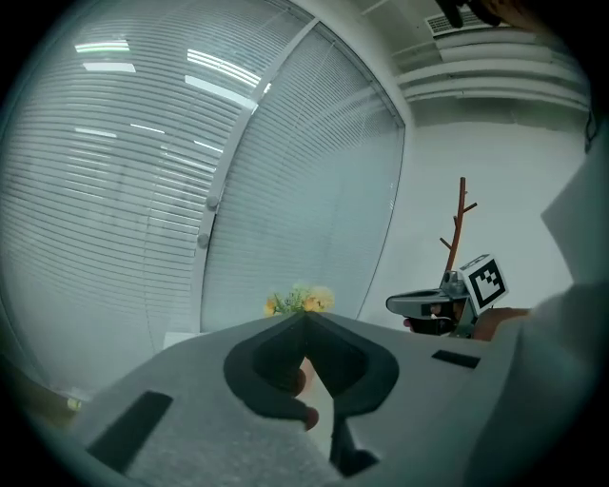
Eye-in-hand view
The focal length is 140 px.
[request] Need depth of the flowers at <300, 301> from the camera.
[reply] 31 centimetres
[request] Tell me if pixel <359, 138> is nearer to the camera than 120 centimetres. (yes/no)
[reply] yes
[request] the depth at pixel <297, 114>?
[reply] 43 centimetres
[request] Could you estimate how far pixel <260, 126> is from the camera?
[reply] 37 centimetres
[request] In this image, which is closer: pixel <203, 291> or pixel <317, 167>?
[reply] pixel <203, 291>
[request] From the camera's point of view, is pixel <256, 242> more than 19 centimetres away? (yes/no)
[reply] yes
